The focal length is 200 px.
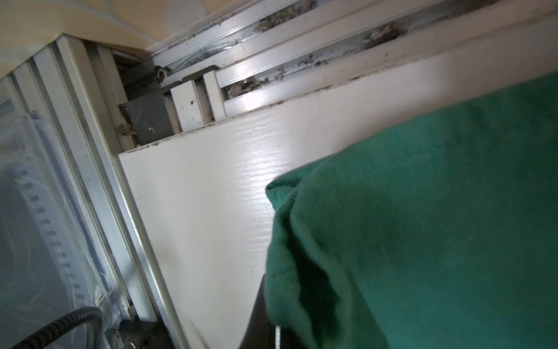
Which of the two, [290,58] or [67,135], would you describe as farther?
[67,135]

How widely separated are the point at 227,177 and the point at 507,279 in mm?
138

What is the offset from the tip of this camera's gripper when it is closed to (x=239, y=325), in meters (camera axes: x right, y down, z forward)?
(-0.029, 0.058, 0.055)

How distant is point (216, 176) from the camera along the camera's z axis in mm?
124

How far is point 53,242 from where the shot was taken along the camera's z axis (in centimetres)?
18.5

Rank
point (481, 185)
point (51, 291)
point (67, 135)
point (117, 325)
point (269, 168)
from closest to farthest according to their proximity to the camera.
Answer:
point (481, 185)
point (269, 168)
point (67, 135)
point (117, 325)
point (51, 291)

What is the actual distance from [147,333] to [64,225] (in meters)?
0.116

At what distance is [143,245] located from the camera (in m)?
0.156

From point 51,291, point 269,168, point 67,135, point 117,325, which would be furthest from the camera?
point 51,291

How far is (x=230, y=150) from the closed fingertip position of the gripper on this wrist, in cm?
7.4

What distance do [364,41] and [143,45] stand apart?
0.172 meters

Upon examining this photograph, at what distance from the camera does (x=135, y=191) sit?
5.86 inches

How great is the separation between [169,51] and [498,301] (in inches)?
9.86

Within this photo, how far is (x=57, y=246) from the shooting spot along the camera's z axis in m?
0.185

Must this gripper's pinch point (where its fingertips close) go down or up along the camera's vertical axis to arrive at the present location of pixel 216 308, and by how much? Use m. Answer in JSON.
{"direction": "down", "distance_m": 0.048}

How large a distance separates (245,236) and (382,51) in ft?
0.417

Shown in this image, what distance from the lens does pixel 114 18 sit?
0.416 feet

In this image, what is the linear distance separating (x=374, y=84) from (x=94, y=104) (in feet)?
0.607

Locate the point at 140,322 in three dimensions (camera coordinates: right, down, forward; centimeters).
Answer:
(-12.7, 12.7, 17.8)

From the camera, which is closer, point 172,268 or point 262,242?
point 262,242

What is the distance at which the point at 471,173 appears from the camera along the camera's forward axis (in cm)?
7.4

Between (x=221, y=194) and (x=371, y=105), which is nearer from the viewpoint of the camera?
(x=371, y=105)

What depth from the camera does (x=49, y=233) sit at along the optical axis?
184 millimetres

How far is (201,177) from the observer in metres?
0.128

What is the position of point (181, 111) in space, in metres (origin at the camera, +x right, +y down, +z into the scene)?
(-0.071, -0.042, 0.143)

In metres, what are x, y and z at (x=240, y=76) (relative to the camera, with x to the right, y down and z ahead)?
(-0.025, -0.059, 0.126)

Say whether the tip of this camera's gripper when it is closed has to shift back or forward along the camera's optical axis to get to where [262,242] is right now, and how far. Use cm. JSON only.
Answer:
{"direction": "forward", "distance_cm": 3.2}
